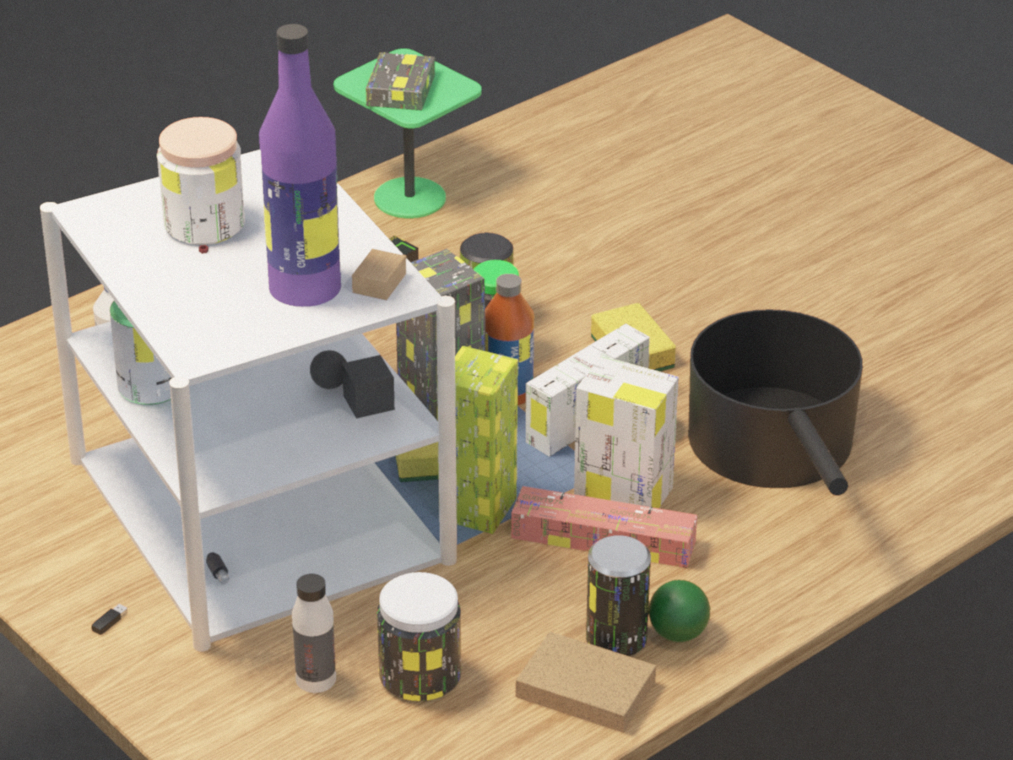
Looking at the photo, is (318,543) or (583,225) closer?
(318,543)

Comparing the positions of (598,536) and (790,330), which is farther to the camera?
(790,330)

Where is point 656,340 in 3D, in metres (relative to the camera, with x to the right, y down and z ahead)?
(0.183, -0.048, 3.224)

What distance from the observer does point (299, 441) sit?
2823mm

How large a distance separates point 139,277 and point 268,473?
246 mm

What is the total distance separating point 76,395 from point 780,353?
2.740 ft

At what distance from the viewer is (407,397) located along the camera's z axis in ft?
9.469

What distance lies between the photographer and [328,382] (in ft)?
9.432

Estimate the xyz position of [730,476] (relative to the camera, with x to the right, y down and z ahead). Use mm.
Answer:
(259, 112, 3057)

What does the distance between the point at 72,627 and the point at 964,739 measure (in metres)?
1.441

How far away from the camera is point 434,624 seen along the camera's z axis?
2.699 metres

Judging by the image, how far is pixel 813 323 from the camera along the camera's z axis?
312.8 cm

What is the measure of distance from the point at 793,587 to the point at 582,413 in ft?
0.994

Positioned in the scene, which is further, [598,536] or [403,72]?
[403,72]

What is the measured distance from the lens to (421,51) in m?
5.302

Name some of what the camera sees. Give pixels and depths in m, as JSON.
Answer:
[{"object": "cube", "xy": [368, 386], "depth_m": 2.835}, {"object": "bottle", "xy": [313, 635], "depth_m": 2.722}]

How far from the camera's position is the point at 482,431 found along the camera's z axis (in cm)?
289.7

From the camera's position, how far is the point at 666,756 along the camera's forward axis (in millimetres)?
3701
